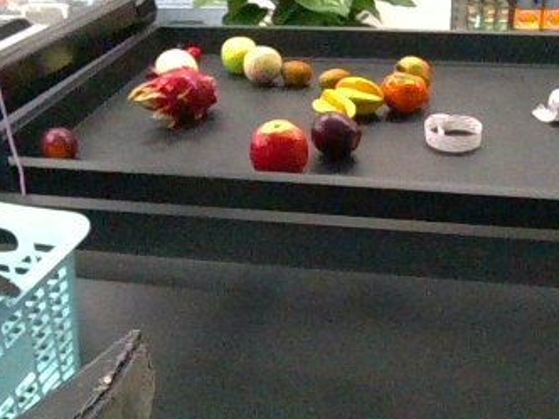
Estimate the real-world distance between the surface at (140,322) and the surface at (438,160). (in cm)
55.3
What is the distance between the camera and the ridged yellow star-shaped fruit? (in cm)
125.6
